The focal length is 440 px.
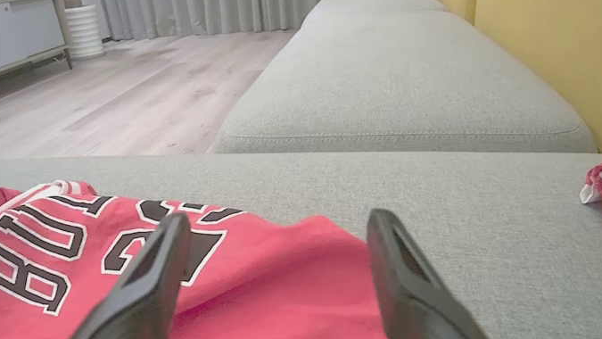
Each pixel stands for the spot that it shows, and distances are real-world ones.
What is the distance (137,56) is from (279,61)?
2517mm

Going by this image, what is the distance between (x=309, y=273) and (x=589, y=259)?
188 millimetres

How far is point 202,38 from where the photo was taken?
143.90 inches

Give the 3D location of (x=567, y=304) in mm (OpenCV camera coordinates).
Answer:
(150, 77, 252)

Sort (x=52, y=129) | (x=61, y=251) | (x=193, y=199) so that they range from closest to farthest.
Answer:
(x=61, y=251)
(x=193, y=199)
(x=52, y=129)

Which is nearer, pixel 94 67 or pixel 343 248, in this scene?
pixel 343 248

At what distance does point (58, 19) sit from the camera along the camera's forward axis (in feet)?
9.253

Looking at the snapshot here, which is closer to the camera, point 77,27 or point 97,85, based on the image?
point 97,85

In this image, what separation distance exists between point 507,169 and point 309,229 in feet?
0.854

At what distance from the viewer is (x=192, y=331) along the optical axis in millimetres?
210

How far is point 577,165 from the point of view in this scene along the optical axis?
0.420m

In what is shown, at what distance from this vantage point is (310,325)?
21.2 centimetres

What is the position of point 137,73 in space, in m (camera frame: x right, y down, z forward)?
(-1.009, -0.591, 2.679)

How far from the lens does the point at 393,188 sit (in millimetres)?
382

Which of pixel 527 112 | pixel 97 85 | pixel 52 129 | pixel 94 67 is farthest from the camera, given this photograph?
pixel 94 67

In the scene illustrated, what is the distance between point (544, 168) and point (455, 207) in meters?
0.129

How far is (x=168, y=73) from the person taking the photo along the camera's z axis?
261.6 centimetres

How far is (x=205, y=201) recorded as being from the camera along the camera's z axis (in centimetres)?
37.2

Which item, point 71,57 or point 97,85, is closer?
point 97,85

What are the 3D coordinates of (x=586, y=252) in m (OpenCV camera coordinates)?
(0.185, 0.054, 0.292)

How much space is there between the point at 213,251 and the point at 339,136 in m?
0.420

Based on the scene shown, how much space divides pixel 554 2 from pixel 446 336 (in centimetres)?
94.5

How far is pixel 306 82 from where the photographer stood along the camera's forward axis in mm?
783
